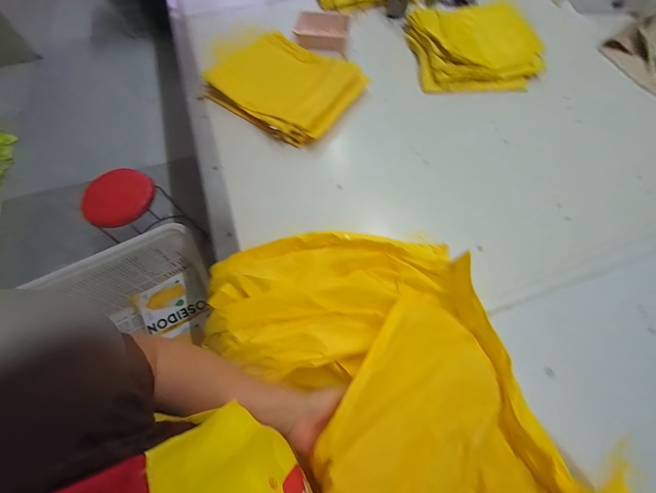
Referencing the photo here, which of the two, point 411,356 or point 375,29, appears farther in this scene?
point 375,29

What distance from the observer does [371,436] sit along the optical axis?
1.172 ft

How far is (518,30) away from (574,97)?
26.0 cm

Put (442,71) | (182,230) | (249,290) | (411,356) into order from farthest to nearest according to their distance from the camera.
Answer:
(182,230) → (442,71) → (249,290) → (411,356)

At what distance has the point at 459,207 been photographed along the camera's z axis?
65.3cm

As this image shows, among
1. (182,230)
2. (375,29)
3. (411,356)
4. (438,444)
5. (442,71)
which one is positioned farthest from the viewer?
(182,230)

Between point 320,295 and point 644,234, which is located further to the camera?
point 644,234

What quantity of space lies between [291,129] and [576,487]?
0.787 m

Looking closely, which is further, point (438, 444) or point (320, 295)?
point (320, 295)

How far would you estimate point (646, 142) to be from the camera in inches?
27.37

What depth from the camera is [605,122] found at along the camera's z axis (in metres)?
0.722

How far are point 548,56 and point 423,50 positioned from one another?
0.372m

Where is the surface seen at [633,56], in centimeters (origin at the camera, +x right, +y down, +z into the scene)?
(89.3, -55.3, 83.2)

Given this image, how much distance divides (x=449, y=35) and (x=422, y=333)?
2.889 feet

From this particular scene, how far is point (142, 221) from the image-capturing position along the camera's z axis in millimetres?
1417

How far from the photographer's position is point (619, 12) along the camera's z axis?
922 mm

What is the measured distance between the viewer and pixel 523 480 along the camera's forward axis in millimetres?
396

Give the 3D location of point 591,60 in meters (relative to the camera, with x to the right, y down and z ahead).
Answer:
(0.761, -0.539, 0.824)

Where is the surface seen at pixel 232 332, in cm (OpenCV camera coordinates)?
(-15.7, 14.1, 46.7)

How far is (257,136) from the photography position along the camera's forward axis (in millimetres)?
717

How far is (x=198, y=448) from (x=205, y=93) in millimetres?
851

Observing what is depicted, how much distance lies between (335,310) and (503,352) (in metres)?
0.271

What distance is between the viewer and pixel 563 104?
2.476 ft
